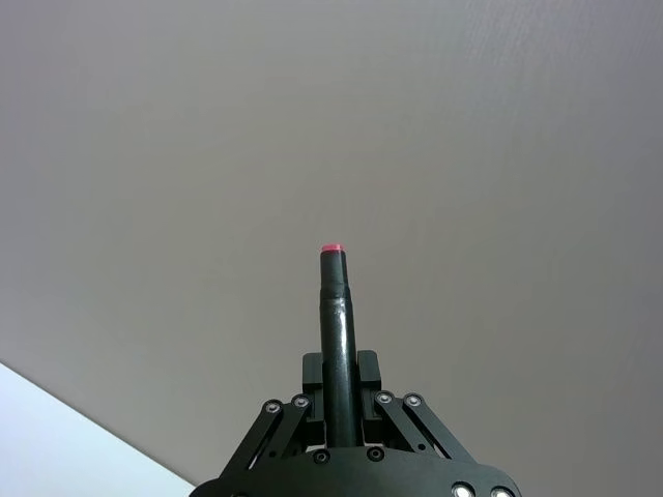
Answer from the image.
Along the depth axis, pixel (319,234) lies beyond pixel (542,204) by 5 centimetres.
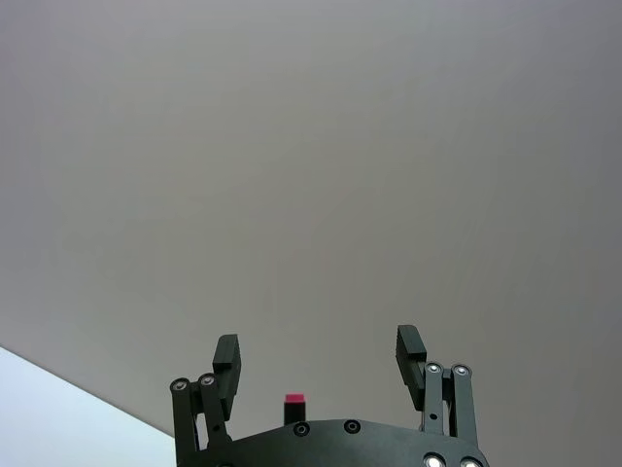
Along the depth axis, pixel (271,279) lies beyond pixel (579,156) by 9 centimetres.
